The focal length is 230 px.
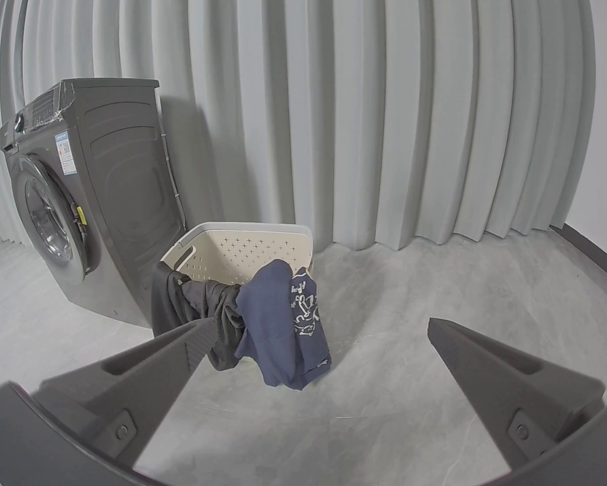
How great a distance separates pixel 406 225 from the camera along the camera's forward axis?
1.012 m

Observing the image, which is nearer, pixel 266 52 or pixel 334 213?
pixel 266 52

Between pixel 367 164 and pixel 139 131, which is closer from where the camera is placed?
pixel 139 131

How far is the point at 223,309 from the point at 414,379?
21.54 inches

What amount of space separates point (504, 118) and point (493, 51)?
0.305 m

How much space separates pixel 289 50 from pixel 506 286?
1.336 meters

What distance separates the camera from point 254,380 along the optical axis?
61.8 cm

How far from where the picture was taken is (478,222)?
98.5 cm

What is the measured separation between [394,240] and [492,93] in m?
0.824

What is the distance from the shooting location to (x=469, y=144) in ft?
2.588

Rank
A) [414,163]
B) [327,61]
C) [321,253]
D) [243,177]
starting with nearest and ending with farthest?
[327,61] < [414,163] < [243,177] < [321,253]

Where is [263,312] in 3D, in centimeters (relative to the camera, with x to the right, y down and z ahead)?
(-7.8, 13.7, 44.4)

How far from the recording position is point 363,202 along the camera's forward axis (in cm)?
96.5

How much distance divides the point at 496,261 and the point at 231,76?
148.3 centimetres

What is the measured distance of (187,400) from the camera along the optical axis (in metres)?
0.556

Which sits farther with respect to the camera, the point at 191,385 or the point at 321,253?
the point at 321,253

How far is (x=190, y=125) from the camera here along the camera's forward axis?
84.4 cm

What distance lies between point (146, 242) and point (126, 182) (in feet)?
0.701

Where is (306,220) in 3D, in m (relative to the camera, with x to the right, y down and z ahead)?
(0.013, -0.101, 1.032)

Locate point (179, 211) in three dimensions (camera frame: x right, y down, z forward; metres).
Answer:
(-0.522, -0.118, 0.893)

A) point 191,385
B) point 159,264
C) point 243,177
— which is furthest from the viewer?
point 243,177

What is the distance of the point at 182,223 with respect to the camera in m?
0.919

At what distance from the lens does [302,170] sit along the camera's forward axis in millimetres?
920
